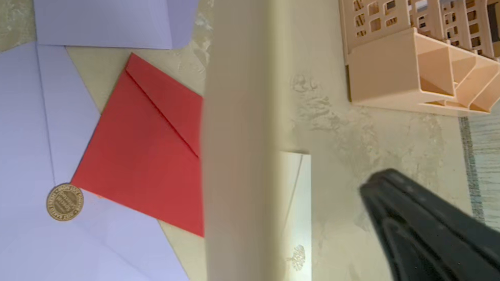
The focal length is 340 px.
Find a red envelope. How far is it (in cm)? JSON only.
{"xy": [140, 163], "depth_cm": 28.0}
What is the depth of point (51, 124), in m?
0.248
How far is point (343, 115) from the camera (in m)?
0.440
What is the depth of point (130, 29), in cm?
29.2
